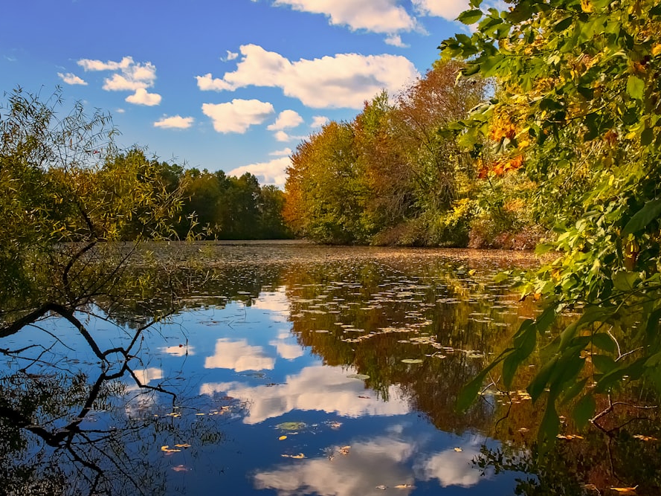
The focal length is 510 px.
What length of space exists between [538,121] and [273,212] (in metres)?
66.4

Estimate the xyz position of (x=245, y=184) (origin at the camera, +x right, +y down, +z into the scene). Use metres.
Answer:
(-11.39, -8.59, 67.94)

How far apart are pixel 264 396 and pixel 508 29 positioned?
180 inches

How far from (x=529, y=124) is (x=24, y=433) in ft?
15.7

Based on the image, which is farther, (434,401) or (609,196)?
(434,401)

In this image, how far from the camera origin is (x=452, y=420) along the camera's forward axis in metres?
4.77

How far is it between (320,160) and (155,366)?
114 feet

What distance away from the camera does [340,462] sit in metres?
3.92

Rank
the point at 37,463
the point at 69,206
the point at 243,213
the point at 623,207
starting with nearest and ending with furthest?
the point at 623,207, the point at 37,463, the point at 69,206, the point at 243,213

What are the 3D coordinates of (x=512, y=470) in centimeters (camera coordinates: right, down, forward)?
(135, 165, 377)

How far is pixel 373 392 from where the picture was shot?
559cm

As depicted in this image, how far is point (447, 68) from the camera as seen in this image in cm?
3030

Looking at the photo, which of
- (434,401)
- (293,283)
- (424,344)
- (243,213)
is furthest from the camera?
(243,213)

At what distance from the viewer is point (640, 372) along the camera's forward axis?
0.92 m

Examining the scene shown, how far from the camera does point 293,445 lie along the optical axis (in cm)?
423

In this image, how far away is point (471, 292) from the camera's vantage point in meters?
12.9

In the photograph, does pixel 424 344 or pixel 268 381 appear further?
pixel 424 344

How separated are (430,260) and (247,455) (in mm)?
20132

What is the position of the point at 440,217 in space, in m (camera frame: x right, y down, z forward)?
(6.73, -1.86, 31.06)

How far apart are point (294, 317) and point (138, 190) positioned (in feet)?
14.9

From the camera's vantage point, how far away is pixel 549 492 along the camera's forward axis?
11.2 ft

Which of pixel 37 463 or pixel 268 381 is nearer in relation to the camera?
pixel 37 463

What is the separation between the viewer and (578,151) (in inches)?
240
